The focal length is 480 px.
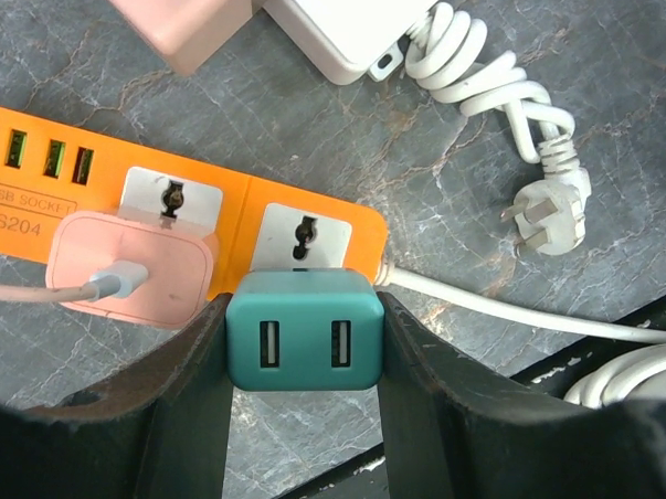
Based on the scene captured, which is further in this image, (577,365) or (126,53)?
(577,365)

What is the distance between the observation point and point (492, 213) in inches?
8.85

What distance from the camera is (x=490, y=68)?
185 millimetres

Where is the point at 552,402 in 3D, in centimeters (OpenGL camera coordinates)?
(3.2, -2.2, -7.1)

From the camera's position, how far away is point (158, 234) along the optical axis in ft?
0.457

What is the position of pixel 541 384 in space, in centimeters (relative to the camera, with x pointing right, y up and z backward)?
(10.4, -6.7, -24.2)

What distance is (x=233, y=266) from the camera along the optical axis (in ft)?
0.550

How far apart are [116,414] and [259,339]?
0.059m

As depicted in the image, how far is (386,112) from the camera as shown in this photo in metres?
0.208

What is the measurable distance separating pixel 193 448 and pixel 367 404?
14.8 centimetres

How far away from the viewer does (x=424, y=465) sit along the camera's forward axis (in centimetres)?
8.5

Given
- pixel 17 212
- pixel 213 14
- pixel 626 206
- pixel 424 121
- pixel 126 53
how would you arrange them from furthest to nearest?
1. pixel 626 206
2. pixel 424 121
3. pixel 126 53
4. pixel 17 212
5. pixel 213 14

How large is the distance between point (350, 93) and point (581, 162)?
0.116 m

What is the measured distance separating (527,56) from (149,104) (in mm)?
167

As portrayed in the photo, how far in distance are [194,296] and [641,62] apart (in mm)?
230

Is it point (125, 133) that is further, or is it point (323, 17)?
point (125, 133)

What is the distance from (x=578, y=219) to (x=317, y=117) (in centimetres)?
12.0

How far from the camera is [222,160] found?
19.7 centimetres

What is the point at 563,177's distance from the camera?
211mm

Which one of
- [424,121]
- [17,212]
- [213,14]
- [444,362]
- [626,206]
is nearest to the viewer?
[444,362]

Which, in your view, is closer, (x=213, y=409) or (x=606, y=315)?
(x=213, y=409)

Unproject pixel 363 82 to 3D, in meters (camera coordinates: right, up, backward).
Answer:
(0.013, 0.072, -0.205)

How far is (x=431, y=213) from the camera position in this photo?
0.219 meters
